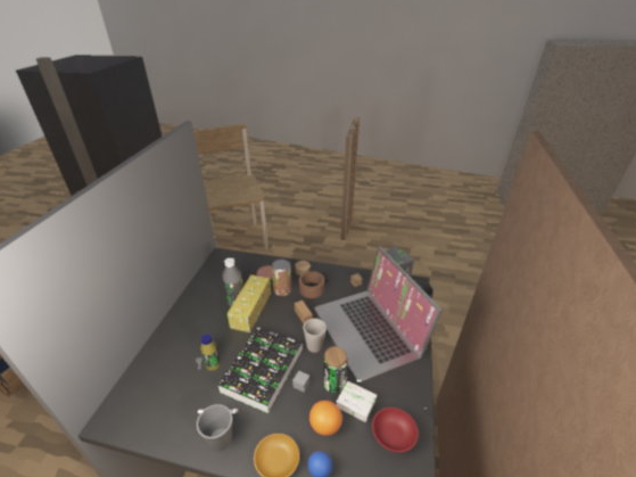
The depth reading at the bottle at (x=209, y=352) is 103.5 centimeters.
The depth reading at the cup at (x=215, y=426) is 92.4 centimeters.
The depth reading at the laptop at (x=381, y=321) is 123.1 centimeters.
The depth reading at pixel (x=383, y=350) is 113.6 centimeters.
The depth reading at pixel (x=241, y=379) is 101.8 centimeters.
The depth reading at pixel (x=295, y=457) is 87.4 centimeters.
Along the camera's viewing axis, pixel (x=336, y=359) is 96.6 centimeters out.
